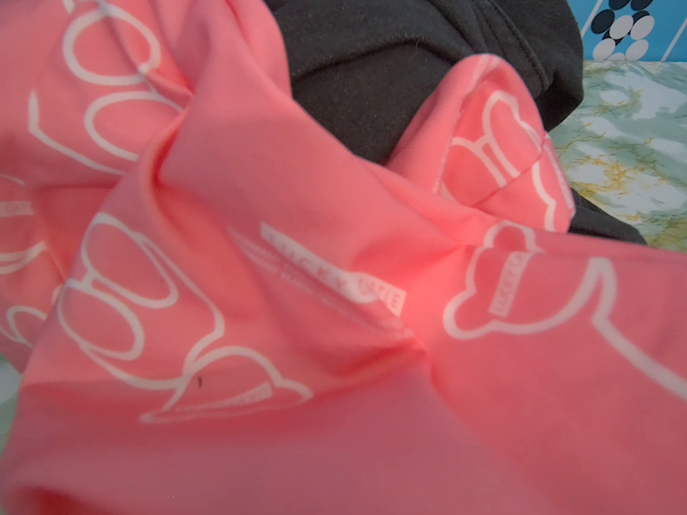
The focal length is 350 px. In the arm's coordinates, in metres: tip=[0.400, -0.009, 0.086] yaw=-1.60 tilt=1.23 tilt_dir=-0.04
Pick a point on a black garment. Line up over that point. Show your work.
Black garment: pixel (374, 9)
Going straight down, the gripper lands at: (344, 479)
Gap right in the picture ~ 0.006 m
Gap up in the picture ~ 0.088 m
Picture right, in the arm's axes = (cos(yaw), sin(yaw)) = (cos(-1.60), sin(-1.60)) = (-0.029, -1.000)
Picture up, in the arm's axes = (-sin(yaw), cos(yaw)) = (1.000, -0.029)
Move = gap right * picture right + gap up * picture up = 0.006 * (-0.029, -1.000) + 0.088 * (1.000, -0.029) = (0.088, -0.009) m
Goal = tip + move = (0.400, -0.009) + (0.088, -0.009) = (0.488, -0.018) m
Length of the move = sqrt(0.088**2 + (-0.009)**2) = 0.088 m
Lined up before the move (within 0.02 m)? 0.088 >= 0.02, so no
